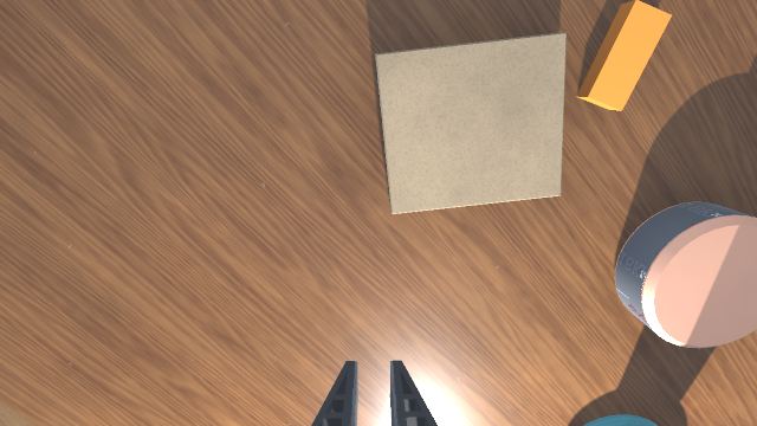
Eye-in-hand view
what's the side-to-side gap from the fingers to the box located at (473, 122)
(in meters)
right 0.053
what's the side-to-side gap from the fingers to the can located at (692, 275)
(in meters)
right 0.178
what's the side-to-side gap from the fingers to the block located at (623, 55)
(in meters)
right 0.131
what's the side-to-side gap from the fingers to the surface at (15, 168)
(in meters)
left 0.207
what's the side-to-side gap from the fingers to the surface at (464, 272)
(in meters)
right 0.059
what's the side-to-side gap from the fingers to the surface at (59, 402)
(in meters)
left 0.223
